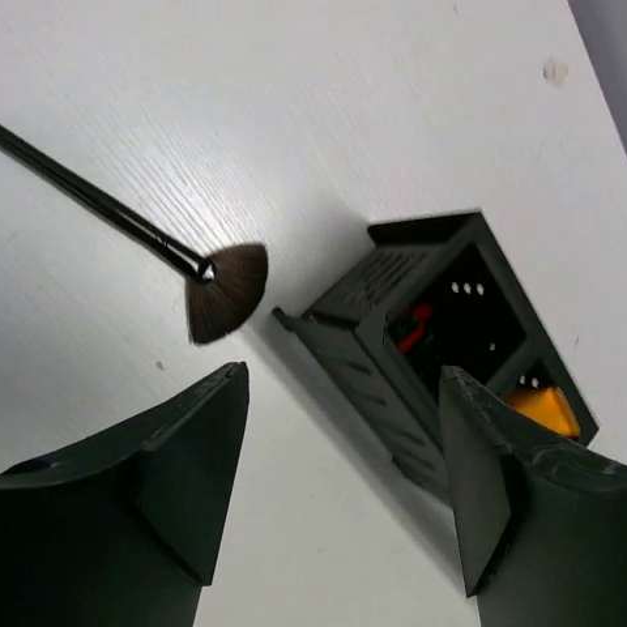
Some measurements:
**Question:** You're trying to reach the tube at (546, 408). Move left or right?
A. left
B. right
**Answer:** B. right

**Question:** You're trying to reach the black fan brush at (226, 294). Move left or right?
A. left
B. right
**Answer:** A. left

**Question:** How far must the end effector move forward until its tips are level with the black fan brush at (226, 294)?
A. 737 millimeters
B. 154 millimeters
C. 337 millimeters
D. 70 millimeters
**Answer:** B. 154 millimeters

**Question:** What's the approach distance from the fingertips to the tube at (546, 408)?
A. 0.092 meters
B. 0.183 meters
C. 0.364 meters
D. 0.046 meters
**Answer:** A. 0.092 meters

